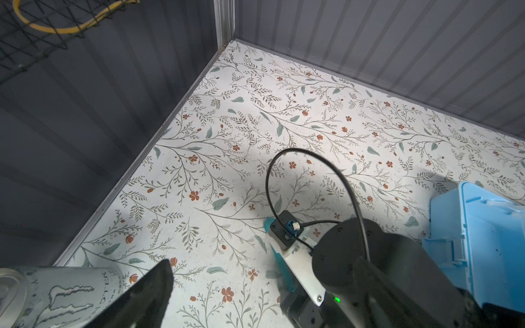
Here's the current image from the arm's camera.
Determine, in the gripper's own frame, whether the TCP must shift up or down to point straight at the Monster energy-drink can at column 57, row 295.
Down
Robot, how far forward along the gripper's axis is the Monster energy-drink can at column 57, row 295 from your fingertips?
1.7 in
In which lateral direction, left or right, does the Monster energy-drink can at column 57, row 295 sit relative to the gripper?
Left
